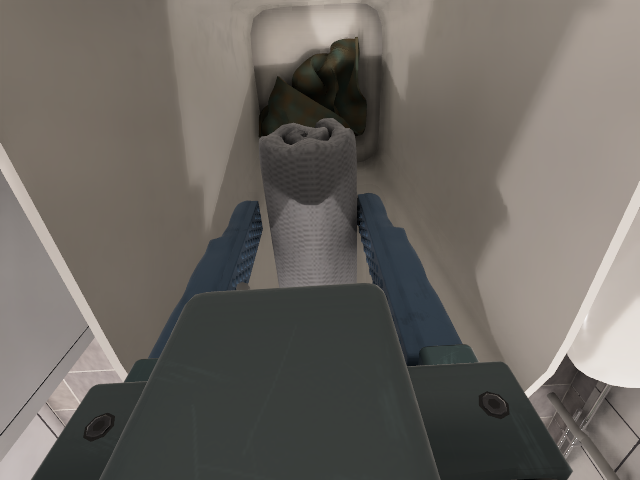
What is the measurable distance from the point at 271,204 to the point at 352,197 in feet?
0.111

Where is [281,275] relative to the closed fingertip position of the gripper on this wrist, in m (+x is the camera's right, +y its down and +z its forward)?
(-0.012, 0.031, -0.018)

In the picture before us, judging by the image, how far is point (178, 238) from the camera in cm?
31.6

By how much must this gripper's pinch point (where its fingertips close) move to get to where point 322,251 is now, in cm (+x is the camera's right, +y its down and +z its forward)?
(0.7, 1.9, -3.6)

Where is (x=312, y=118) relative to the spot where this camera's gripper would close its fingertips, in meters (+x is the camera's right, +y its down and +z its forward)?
(-0.009, -0.218, 0.455)

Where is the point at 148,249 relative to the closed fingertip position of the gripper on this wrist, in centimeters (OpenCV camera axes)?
(-13.5, 2.2, 9.8)

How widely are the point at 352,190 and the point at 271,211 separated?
35 millimetres

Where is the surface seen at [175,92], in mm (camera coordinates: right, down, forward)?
(-141, -144, 318)

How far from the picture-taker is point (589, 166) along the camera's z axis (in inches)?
7.70

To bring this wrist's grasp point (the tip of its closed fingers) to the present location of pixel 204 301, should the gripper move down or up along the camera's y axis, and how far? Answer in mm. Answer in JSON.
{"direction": "down", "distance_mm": 24}

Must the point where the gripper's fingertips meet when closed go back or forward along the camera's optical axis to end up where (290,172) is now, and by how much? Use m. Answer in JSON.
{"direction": "back", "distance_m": 0.050}

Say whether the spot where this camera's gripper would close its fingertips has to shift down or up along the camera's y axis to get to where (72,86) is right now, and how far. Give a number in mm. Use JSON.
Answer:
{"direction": "up", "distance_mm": 77}

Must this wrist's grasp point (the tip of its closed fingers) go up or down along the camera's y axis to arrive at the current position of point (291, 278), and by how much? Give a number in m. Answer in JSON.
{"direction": "down", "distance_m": 0.032}

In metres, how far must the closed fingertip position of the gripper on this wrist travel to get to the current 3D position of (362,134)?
0.575

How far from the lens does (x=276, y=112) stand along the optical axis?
0.631 metres

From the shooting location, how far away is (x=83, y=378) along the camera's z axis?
1.111 meters

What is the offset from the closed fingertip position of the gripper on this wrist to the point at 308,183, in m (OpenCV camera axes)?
(0.002, -0.006, -0.051)

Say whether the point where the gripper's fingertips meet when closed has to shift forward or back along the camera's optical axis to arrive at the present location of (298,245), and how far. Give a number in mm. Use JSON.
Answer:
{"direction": "back", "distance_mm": 35}

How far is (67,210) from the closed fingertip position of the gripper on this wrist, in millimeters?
141

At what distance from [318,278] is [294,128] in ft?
0.213
